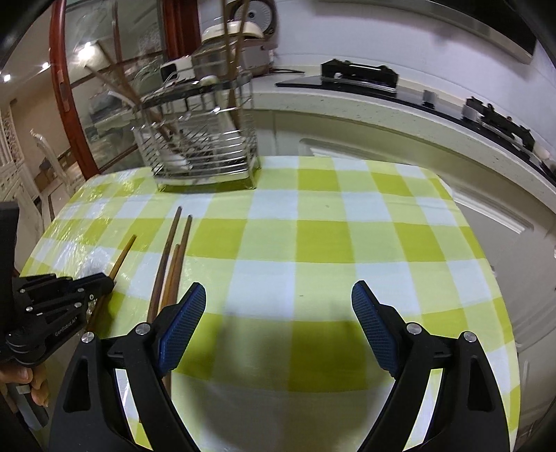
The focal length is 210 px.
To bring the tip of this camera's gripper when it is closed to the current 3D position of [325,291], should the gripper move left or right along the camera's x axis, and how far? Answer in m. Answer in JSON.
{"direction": "right", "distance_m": 0.038}

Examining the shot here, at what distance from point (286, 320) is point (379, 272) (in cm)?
9.7

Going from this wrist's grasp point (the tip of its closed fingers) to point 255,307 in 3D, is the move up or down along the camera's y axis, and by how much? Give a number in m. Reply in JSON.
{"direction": "down", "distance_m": 0.027}

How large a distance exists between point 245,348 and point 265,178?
0.227 meters

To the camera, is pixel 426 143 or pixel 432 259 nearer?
pixel 432 259

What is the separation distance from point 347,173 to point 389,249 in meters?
0.147

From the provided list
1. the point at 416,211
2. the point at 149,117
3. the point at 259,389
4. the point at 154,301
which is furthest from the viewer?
the point at 416,211

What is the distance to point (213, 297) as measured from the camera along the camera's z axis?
0.173 metres

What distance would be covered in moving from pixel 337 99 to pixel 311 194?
19.4 centimetres

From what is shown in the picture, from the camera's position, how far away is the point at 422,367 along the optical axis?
4.9cm

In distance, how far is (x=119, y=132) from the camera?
1802 mm

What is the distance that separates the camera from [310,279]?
18.2cm

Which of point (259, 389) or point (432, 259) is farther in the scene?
point (432, 259)

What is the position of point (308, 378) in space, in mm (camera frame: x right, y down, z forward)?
(20, 103, 123)

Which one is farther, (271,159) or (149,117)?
(271,159)

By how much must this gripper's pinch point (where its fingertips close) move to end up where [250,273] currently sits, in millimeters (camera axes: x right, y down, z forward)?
(-27, 3, 60)

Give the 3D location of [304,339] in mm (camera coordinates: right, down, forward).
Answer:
(18, 82, 144)

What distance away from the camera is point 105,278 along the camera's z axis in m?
0.166

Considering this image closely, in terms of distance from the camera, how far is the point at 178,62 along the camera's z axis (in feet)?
2.069

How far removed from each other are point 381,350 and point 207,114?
24.9 centimetres

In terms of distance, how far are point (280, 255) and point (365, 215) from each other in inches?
4.40

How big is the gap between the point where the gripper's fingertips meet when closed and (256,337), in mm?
52

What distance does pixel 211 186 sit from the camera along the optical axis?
11.55 inches

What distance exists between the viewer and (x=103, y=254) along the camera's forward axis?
0.690 ft

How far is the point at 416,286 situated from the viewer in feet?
0.542

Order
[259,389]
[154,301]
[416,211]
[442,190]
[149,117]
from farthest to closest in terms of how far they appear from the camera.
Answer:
1. [442,190]
2. [416,211]
3. [149,117]
4. [154,301]
5. [259,389]

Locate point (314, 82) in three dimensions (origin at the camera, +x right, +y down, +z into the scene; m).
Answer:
(0.083, -0.348, 0.417)
